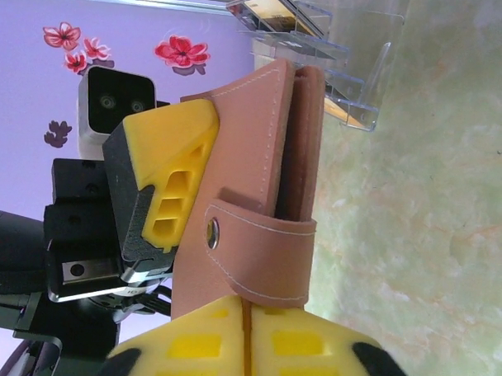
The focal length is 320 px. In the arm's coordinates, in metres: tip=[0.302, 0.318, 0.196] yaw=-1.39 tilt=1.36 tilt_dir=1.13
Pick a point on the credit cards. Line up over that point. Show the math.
Credit cards: at (275, 11)
Where the gripper would land: right of the picture
Error right in the picture: about -0.140 m
Error up in the picture: about 0.218 m
Picture right, in the arm's axes = (cos(yaw), sin(yaw)) = (cos(-1.39), sin(-1.39)) = (0.180, -0.984)
Picture up, in the arm's axes = (-sin(yaw), cos(yaw)) = (0.984, 0.180)
Move = error right * picture right + error up * picture up = -0.140 * (0.180, -0.984) + 0.218 * (0.984, 0.180) = (0.189, 0.177) m
Target = tip + move = (0.302, 0.318) + (0.189, 0.177) = (0.491, 0.495) m
Distance to move = sqrt(0.189^2 + 0.177^2) = 0.259 m
Lined up to begin with (within 0.02 m)? 0.259 >= 0.02, so no
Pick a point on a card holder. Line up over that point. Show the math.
Card holder: at (258, 151)
Where the gripper would land: right of the picture
Error right in the picture: about 0.011 m, ignoring height (the point only appears left of the landing spot because of the viewpoint)
Error up in the picture: about 0.045 m
Picture right, in the arm's axes = (cos(yaw), sin(yaw)) = (cos(-1.39), sin(-1.39)) = (0.180, -0.984)
Picture up, in the arm's axes = (-sin(yaw), cos(yaw)) = (0.984, 0.180)
Move = error right * picture right + error up * picture up = 0.011 * (0.180, -0.984) + 0.045 * (0.984, 0.180) = (0.046, -0.003) m
Target = tip + move = (0.302, 0.318) + (0.046, -0.003) = (0.348, 0.315) m
Distance to move = sqrt(0.046^2 + (-0.003)^2) = 0.046 m
Lined up to begin with (within 0.02 m)? 0.046 >= 0.02, so no
